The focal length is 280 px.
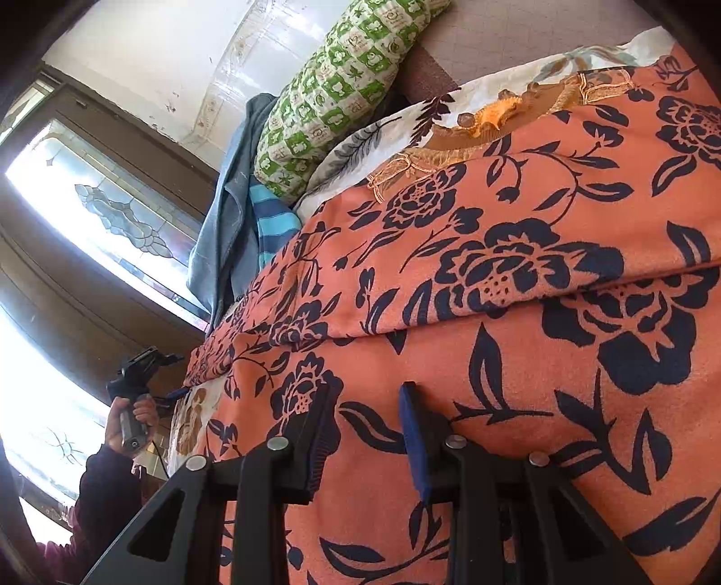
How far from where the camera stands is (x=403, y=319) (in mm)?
129

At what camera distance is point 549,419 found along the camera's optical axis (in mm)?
71

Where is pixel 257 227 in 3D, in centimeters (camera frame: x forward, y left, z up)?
(46.4, 19.7, 16.4)

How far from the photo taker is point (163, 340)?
2.572ft

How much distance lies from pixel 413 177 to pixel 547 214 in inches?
5.41

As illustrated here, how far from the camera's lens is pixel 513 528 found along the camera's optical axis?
52mm

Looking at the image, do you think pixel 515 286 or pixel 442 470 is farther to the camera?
pixel 515 286

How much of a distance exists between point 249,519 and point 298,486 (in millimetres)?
20

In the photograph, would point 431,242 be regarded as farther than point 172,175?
No

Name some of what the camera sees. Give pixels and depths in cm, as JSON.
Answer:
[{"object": "green-patterned pillow", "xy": [343, 86], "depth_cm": 30.7}]

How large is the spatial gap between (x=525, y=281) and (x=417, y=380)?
0.06 metres

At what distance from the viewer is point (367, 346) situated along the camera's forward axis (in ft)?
0.50

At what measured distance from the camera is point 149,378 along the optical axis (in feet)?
1.30

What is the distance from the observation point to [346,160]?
0.39 m

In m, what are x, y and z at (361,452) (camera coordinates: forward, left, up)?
(0.117, 0.002, -0.063)

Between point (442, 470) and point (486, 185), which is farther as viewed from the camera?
point (486, 185)

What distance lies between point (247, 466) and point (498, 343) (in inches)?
3.81

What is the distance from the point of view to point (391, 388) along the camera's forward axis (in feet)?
0.42
